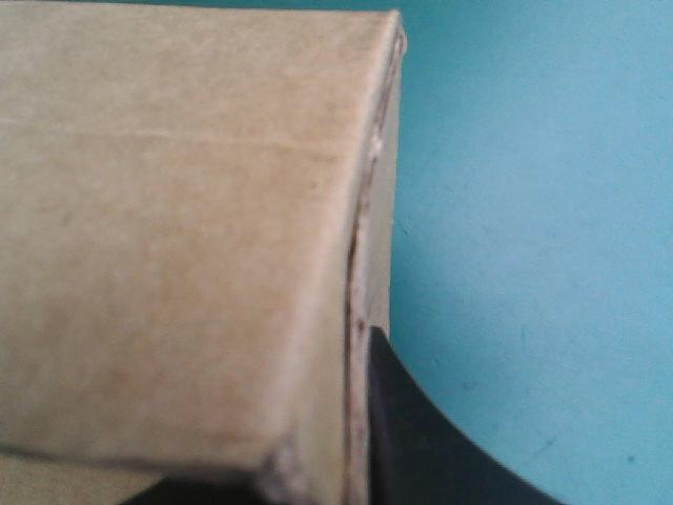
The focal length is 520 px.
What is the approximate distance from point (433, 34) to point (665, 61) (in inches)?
4.71

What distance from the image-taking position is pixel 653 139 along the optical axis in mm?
265

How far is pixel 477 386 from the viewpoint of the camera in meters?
0.266

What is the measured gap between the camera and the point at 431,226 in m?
0.283

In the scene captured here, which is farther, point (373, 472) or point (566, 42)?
point (566, 42)

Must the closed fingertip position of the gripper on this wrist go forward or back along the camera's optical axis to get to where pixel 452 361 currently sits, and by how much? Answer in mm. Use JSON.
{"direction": "forward", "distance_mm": 148}

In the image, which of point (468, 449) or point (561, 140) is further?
point (561, 140)

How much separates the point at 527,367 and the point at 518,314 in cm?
2.7

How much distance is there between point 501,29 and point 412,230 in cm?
12.2

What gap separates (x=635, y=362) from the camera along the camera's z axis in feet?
0.830

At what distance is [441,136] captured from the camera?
0.947 feet

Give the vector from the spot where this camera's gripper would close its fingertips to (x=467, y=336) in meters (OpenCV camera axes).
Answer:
(0.067, 0.024, 0.149)

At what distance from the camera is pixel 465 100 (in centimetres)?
28.8

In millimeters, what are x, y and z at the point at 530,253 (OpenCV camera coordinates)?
(101, 13, 270)

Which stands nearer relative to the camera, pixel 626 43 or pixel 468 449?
pixel 468 449

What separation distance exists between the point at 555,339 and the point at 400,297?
0.261 feet

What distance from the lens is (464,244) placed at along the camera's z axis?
0.911 ft

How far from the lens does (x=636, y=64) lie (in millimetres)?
273

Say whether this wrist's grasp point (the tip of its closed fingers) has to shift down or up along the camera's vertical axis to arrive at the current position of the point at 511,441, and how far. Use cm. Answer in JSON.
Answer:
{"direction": "down", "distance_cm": 7.3}

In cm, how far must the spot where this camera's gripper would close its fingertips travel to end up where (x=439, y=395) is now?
16.5

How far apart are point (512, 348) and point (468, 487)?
218 millimetres

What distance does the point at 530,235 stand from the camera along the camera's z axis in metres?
0.271

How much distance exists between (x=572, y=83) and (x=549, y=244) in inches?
3.42

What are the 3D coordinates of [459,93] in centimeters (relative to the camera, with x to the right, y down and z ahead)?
(6.9, -7.5, 29.0)

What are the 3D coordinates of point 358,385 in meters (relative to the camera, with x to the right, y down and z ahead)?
(0.004, 0.027, 0.090)
